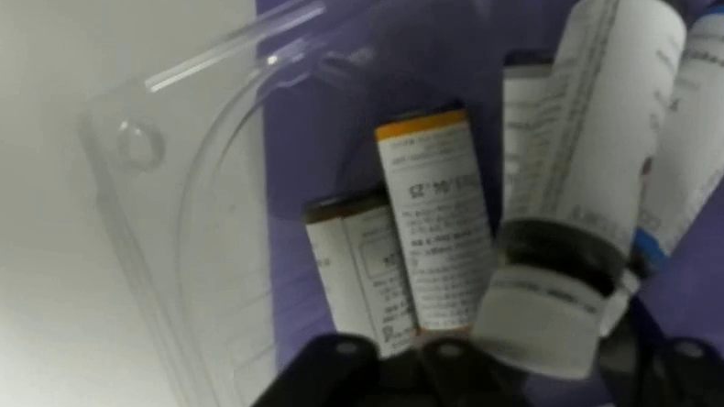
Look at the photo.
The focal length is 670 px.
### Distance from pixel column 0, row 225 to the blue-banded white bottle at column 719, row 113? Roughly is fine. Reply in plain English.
Around 23cm, point to point.

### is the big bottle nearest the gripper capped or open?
capped

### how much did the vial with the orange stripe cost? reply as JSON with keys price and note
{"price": null, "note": "can't tell the cost from a photo"}

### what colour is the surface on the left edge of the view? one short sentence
It's a plain, pale off-white surface.

